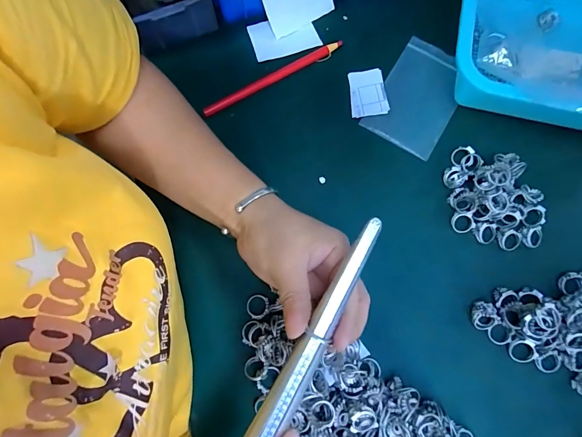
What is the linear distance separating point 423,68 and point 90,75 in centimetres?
32.4

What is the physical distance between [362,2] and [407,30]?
0.06m

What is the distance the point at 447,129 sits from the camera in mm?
355

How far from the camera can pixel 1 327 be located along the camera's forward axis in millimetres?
139

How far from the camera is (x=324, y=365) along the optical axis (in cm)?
28.7

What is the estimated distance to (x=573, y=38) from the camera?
0.36m

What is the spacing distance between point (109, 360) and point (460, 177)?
330 mm

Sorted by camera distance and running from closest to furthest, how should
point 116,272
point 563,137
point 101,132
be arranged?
point 116,272, point 101,132, point 563,137

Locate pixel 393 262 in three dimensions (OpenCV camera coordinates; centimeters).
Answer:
(10.1, 4.3, 33.1)

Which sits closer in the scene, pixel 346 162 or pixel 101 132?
pixel 101 132

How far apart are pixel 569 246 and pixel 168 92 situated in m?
0.40

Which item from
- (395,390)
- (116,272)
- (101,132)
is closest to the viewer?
(116,272)

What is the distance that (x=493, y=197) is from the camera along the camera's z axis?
32.5cm

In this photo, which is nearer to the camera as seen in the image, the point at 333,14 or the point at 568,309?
the point at 568,309

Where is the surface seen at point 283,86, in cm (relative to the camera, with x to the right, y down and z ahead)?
(-0.8, -14.3, 36.6)

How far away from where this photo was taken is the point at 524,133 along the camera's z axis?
0.35m

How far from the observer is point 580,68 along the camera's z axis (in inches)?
14.33

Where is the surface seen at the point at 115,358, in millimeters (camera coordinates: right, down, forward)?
(-100, 79, 191)

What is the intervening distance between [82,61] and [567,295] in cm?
42.6

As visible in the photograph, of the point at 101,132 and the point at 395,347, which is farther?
the point at 395,347

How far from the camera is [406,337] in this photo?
315 millimetres

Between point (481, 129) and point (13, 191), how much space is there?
390mm

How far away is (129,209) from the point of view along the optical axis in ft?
0.67
